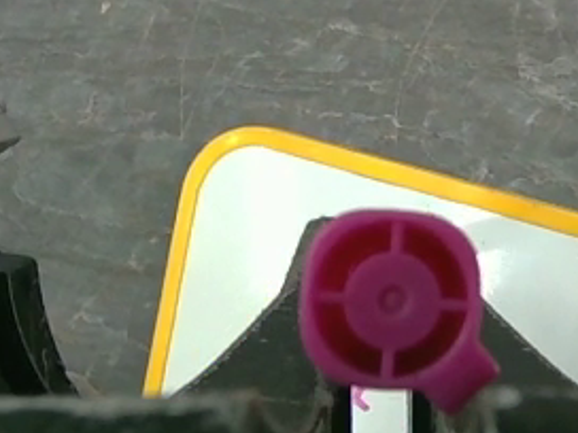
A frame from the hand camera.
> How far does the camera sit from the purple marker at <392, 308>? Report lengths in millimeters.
It's 68 mm away.
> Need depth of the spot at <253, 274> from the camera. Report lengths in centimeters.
The depth is 24.6 cm.
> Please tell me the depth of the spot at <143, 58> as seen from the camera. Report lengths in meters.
It's 0.528 m away.
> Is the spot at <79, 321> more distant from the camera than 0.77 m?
no
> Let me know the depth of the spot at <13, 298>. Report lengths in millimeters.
Close to 276 mm.
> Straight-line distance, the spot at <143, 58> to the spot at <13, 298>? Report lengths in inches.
I get 11.1 in.
